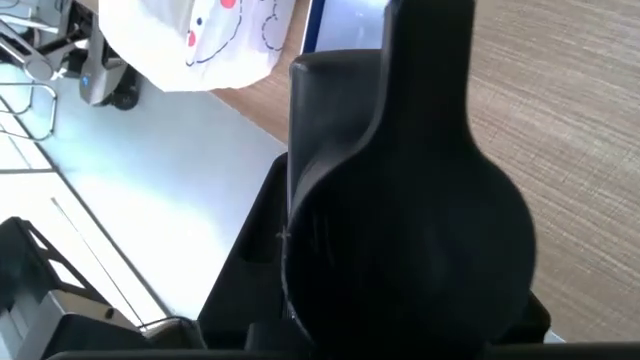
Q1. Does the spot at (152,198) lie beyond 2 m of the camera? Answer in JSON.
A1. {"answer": false}

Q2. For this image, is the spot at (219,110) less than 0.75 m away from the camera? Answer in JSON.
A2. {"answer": false}

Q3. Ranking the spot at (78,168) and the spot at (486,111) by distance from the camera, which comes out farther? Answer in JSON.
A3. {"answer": "spot at (78,168)"}

